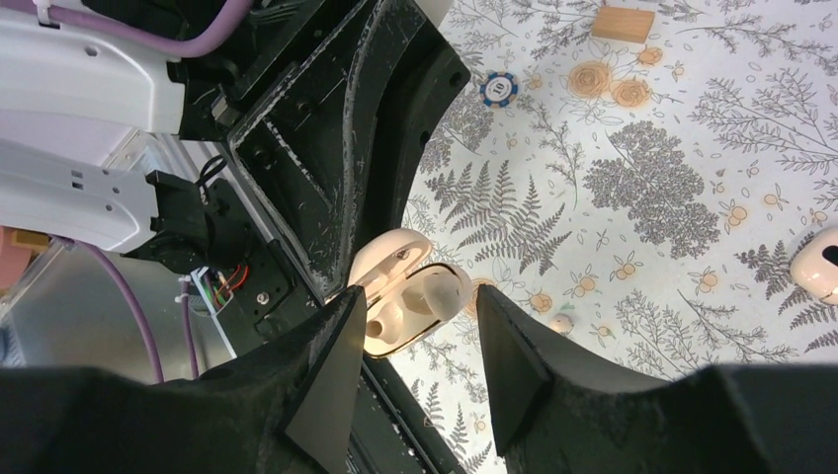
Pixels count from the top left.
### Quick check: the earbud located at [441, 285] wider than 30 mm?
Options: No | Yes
No

